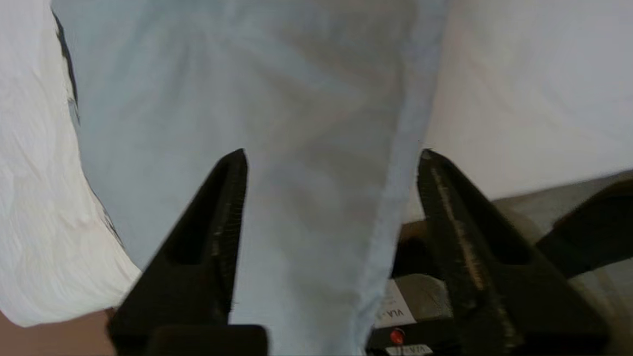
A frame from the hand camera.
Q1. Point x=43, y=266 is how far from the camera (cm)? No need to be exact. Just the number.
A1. 79

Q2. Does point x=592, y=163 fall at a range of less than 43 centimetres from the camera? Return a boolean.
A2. true

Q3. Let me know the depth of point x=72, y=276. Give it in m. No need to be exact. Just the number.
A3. 0.70

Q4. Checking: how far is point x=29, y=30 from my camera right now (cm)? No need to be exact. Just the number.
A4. 58

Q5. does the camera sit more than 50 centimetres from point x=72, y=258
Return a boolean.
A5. true

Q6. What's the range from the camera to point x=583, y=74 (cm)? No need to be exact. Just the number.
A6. 22

